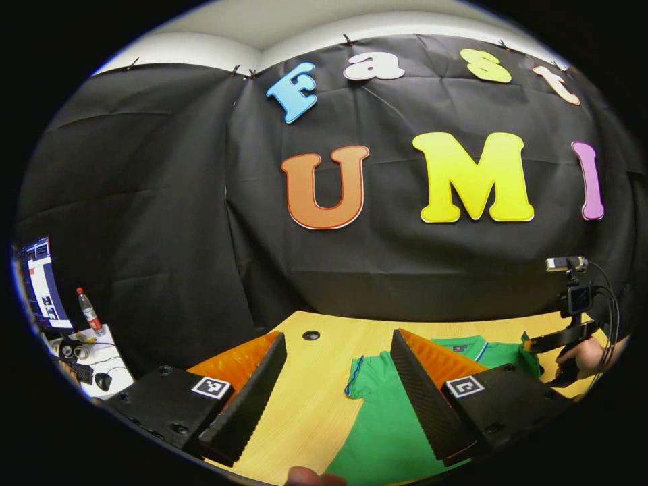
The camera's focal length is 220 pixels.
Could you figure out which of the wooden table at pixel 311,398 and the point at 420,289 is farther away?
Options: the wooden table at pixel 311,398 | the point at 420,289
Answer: the point at 420,289
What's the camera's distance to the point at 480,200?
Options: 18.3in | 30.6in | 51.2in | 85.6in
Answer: 18.3in
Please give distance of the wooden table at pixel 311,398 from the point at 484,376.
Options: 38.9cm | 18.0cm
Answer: 38.9cm
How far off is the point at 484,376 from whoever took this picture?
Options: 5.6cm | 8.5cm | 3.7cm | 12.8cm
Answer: 5.6cm
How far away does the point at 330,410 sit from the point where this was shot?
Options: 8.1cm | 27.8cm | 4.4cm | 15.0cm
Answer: 27.8cm
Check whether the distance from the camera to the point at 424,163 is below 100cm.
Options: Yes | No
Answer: Yes
